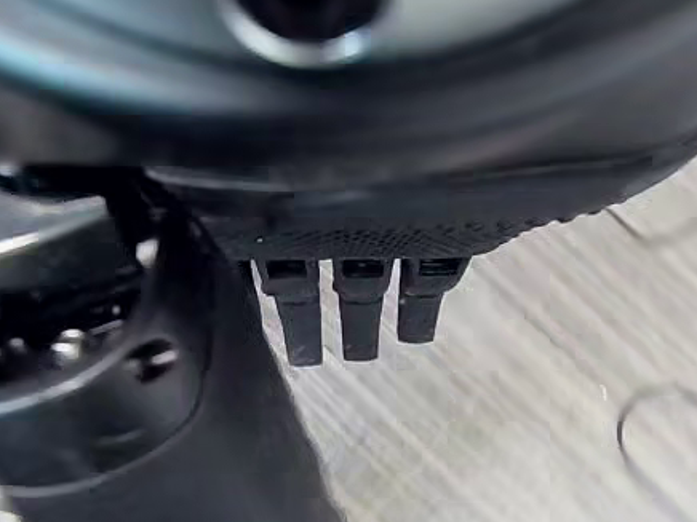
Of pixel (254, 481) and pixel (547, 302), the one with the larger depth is pixel (547, 302).
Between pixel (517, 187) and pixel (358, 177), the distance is 2.2 centimetres.
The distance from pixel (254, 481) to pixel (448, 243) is 5.1 centimetres.
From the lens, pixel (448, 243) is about 8.6 centimetres away.
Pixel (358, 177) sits 5.9 centimetres from the camera.
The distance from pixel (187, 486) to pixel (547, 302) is 57.1 centimetres.
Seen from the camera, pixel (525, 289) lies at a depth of 56.8 centimetres.
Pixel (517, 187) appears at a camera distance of 6.5 centimetres.
